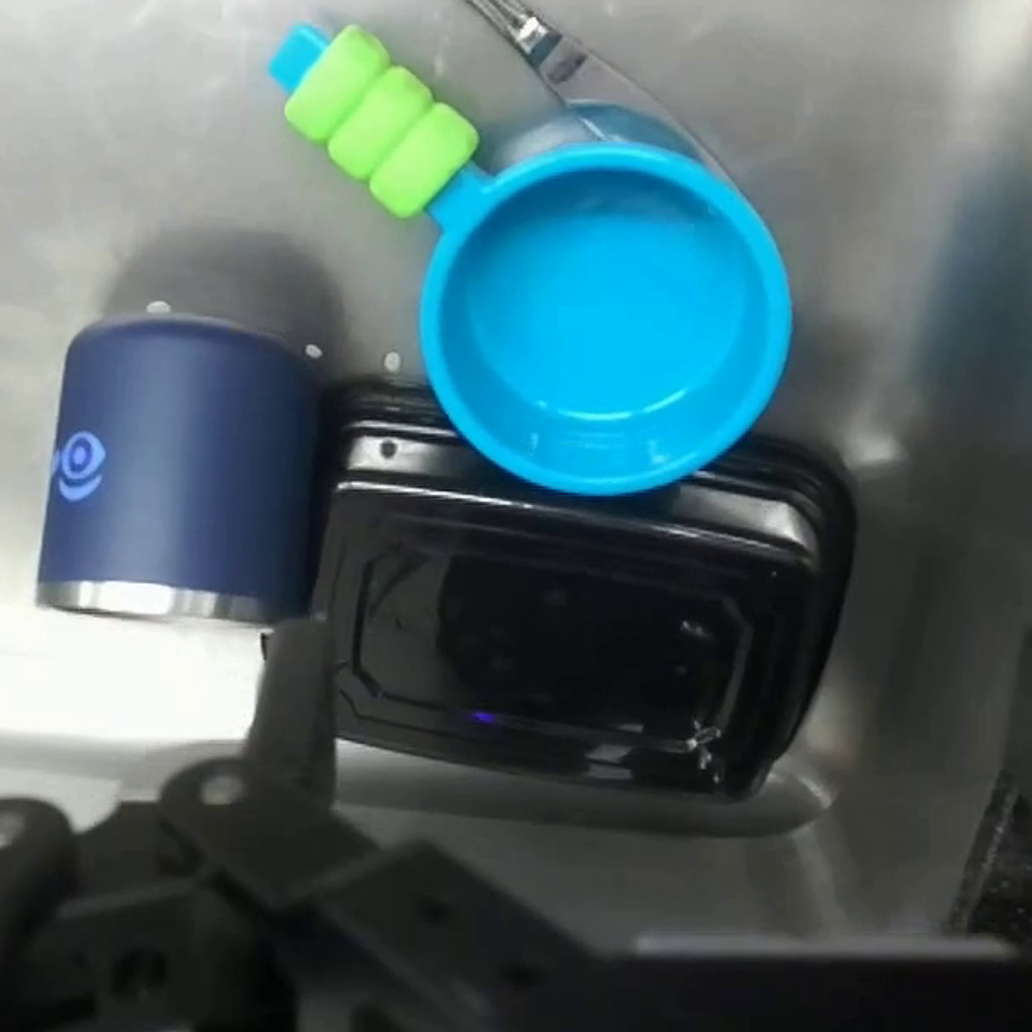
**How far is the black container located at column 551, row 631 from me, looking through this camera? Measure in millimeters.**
446 millimeters

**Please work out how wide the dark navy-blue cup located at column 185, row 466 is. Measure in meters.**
0.089 meters

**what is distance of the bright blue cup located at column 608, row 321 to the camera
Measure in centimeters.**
44.7 centimeters

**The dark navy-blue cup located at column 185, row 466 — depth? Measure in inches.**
15.5 inches

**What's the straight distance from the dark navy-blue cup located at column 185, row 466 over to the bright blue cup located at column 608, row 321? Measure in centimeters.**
15.9 centimeters

